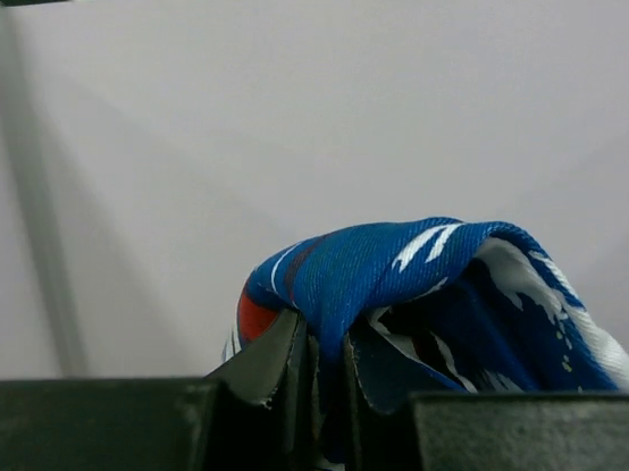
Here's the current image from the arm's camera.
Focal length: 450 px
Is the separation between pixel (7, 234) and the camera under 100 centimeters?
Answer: Yes.
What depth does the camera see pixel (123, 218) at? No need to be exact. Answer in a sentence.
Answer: Looking through the camera, pixel (123, 218) is about 64 centimeters away.
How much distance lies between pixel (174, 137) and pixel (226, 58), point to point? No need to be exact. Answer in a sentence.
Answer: distance from pixel (174, 137) to pixel (226, 58) is roughly 13 centimeters
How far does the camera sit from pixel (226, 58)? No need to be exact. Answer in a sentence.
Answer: Pixel (226, 58) appears at a camera distance of 59 centimeters.
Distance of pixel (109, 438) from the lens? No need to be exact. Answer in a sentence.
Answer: Pixel (109, 438) sits 3 centimeters from the camera.
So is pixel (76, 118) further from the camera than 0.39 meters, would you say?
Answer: Yes.
